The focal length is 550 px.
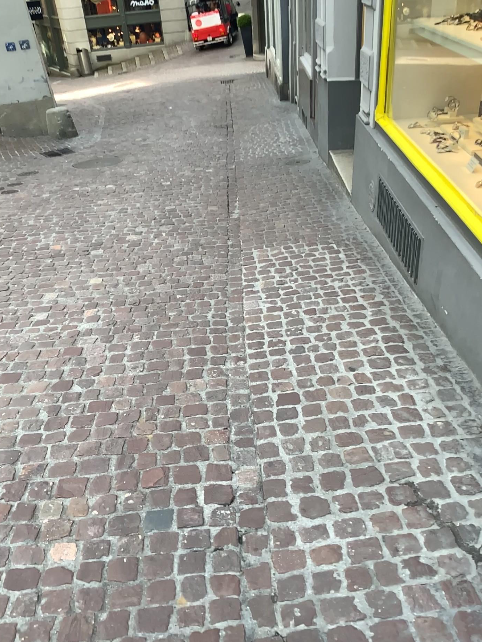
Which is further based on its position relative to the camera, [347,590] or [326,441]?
[326,441]

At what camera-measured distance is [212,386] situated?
106 inches

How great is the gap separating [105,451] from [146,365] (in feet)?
2.22

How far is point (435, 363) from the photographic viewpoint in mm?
2624

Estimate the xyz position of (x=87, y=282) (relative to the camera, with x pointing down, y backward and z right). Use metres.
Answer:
(-0.28, -3.96, -1.10)

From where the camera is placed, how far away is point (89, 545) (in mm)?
1864

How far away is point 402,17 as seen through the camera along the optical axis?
3.83 metres

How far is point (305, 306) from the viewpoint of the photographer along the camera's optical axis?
11.0 ft

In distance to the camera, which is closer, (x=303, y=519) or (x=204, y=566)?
(x=204, y=566)

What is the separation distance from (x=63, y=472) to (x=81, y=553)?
423mm

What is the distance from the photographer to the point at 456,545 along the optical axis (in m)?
1.73

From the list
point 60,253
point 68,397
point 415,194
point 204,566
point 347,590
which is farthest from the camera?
point 60,253

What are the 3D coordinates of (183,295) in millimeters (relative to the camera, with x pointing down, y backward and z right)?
(-168, -3652, -381)

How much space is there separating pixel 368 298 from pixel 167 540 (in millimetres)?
1989

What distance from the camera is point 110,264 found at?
4.26m

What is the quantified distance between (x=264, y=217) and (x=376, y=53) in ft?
5.23

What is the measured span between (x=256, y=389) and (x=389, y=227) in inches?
69.6

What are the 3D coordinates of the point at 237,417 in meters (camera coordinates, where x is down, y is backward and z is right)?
(0.43, -2.45, -0.01)

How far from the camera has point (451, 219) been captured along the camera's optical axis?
2694 mm

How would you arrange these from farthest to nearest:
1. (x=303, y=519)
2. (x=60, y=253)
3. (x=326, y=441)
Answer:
(x=60, y=253)
(x=326, y=441)
(x=303, y=519)

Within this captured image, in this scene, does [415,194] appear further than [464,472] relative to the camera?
Yes

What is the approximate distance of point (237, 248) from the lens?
4.34 metres

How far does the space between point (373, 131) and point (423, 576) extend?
3282mm
